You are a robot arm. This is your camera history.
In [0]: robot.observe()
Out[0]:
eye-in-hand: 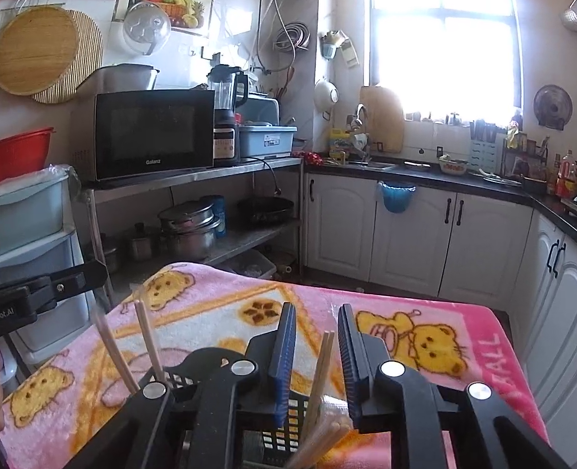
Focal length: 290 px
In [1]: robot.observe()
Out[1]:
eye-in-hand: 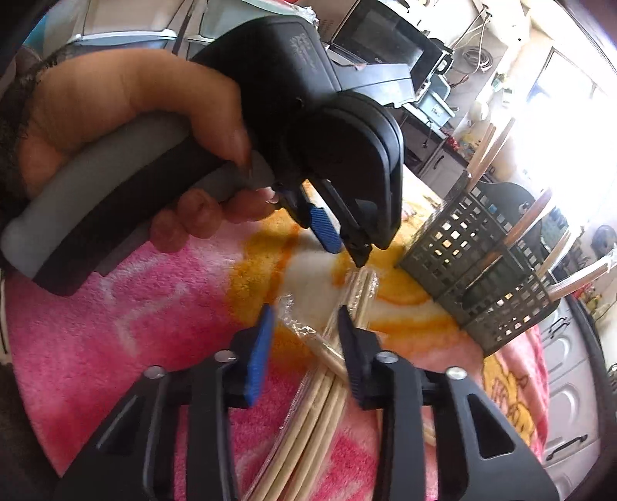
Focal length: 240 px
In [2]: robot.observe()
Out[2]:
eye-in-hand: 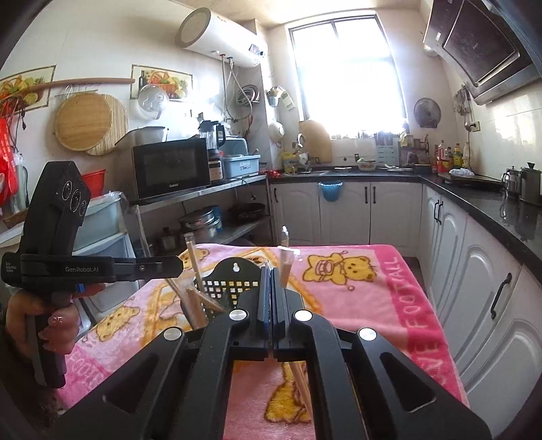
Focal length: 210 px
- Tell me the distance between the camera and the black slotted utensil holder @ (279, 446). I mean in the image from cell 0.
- It's roughly 25 cm from the lens.
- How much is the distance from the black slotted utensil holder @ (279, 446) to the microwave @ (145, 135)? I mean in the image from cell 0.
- My estimate is 83 cm.
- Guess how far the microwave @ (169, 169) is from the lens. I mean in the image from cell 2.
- 90 cm.
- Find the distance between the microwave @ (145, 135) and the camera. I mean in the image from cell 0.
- 75 cm, roughly.
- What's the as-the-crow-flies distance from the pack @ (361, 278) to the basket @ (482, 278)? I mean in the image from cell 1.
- They're about 13 cm apart.
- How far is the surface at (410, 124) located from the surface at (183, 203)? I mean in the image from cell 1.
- About 181 cm.
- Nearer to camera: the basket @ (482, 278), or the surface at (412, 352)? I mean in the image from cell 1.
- The nearer one is the surface at (412, 352).
